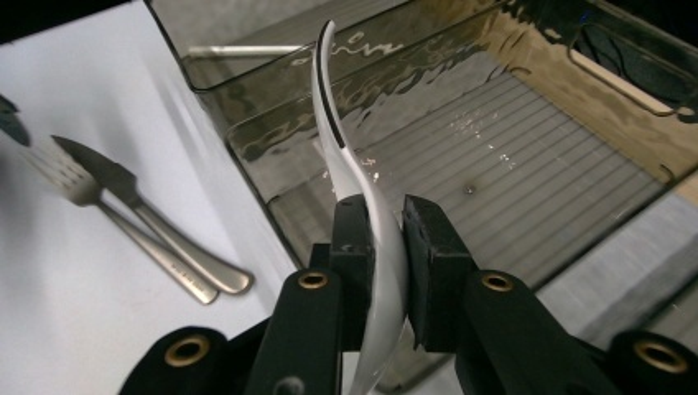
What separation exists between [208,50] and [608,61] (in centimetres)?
33.8

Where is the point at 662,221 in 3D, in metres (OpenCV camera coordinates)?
(0.197, 0.015, 0.223)

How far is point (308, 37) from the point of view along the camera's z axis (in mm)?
352

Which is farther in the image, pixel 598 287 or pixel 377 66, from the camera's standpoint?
pixel 377 66

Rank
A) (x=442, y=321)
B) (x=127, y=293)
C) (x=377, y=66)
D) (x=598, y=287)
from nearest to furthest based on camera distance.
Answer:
(x=442, y=321) → (x=598, y=287) → (x=127, y=293) → (x=377, y=66)

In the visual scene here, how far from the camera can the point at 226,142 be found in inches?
10.17

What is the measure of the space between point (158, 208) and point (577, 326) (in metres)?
0.283

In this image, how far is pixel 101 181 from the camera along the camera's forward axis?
0.273 meters

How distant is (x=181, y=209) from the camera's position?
26.2cm

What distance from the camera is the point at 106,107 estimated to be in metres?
0.324

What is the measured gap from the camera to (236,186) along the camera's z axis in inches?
10.59

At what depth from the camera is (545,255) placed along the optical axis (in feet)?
0.719

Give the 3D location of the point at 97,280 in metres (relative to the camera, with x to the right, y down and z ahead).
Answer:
(-0.168, 0.056, 0.238)

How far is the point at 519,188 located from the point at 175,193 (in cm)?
25.0

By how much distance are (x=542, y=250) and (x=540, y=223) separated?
0.065 ft

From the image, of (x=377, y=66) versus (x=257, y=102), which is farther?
(x=377, y=66)

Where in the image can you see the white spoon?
(346, 155)

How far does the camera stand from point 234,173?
27.5 centimetres
